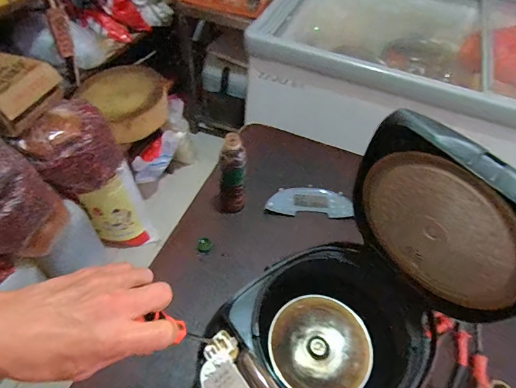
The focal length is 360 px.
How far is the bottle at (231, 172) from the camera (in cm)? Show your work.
Edge pixels: (232, 132), (232, 213)
True size: about 17.5 cm
Size in the image = 213 - 132 = 81 px
Distance from the camera = focal length * true size / size in the image = 360 * 17.5 / 81 = 77.8 cm
